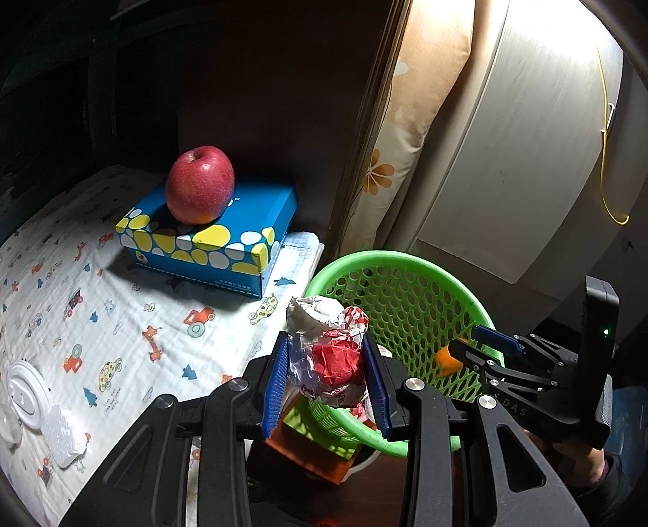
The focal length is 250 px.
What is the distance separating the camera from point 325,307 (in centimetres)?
11.8

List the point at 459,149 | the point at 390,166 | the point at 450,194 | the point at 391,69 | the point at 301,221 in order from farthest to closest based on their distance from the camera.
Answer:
the point at 390,166 > the point at 450,194 > the point at 459,149 > the point at 301,221 > the point at 391,69

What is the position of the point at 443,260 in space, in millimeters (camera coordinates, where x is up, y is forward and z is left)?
(44, 642, -336)

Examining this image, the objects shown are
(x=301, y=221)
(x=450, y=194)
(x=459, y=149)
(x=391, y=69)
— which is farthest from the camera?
(x=450, y=194)

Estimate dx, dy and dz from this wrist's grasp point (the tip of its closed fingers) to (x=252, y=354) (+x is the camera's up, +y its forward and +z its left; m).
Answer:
(-0.049, 0.121, 0.076)

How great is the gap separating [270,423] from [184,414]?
2.9 centimetres

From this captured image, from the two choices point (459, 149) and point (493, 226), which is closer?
point (459, 149)

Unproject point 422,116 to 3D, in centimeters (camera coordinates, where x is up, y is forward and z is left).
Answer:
(37.9, 47.1, -23.5)

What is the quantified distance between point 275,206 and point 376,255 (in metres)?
0.150

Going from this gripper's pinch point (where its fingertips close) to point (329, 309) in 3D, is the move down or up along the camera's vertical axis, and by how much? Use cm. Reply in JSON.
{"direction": "up", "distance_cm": 1.9}

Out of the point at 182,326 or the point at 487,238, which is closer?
the point at 182,326

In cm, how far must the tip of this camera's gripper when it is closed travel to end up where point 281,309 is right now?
17.1

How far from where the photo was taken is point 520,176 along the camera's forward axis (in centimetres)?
40.9

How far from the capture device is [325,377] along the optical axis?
10.2 cm

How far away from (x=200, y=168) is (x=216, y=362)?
20.7 centimetres

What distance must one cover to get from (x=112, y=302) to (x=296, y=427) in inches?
14.19

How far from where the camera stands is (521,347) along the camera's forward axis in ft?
0.588

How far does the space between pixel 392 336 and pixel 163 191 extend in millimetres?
463

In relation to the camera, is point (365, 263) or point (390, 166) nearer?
point (365, 263)

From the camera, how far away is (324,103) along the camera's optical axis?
26.4cm

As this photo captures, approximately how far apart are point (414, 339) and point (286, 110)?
418 mm

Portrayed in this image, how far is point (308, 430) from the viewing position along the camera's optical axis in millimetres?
374

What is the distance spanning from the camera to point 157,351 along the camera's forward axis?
0.235 m

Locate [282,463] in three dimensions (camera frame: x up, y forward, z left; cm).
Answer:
(-39.6, 41.2, 8.5)

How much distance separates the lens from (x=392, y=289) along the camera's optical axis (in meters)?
0.380

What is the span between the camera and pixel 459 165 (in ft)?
1.495

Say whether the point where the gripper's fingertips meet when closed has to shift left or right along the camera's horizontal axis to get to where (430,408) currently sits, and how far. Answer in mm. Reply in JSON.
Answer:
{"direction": "right", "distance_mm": 32}
